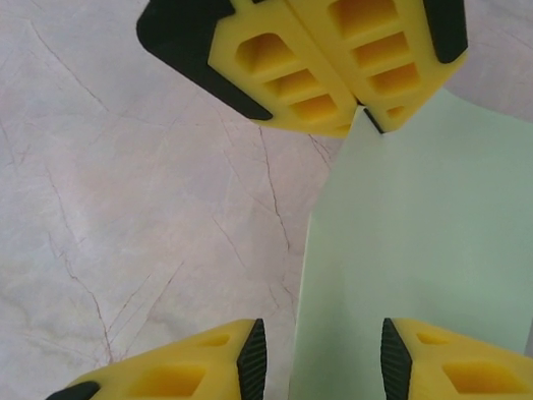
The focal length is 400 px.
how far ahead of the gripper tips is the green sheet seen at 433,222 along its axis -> 2.0 in
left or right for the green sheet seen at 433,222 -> Right
